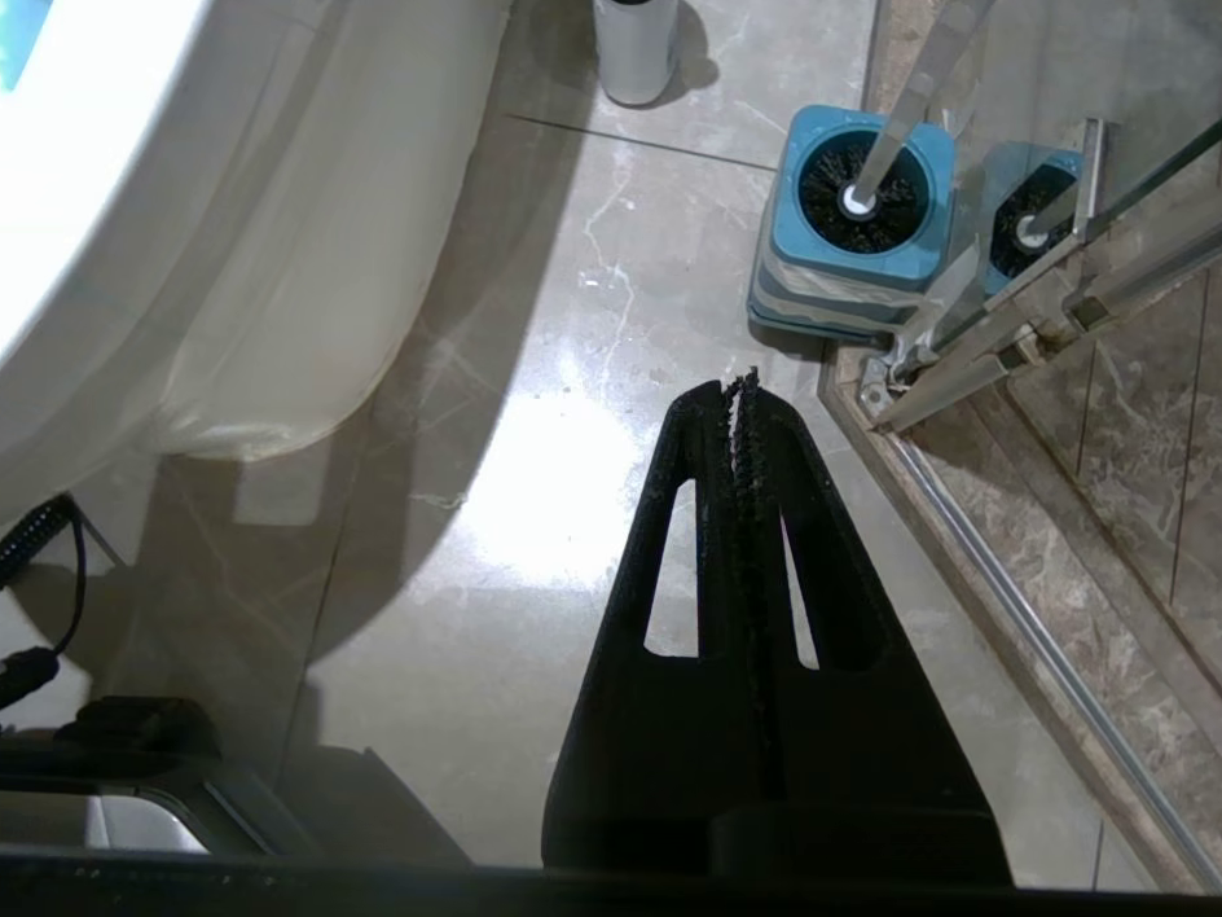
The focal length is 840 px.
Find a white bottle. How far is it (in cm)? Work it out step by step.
Pixel: (628, 64)
Endpoints: (597, 45), (676, 45)
Apparent size = 676 - 597 = 79 px
Real size ≈ 5.9 cm
Distance from the camera = focal length · real size / apparent size = 840 · 5.9 / 79 = 62.7 cm
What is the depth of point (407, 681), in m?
0.62
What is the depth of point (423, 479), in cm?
64.4
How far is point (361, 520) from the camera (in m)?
0.64
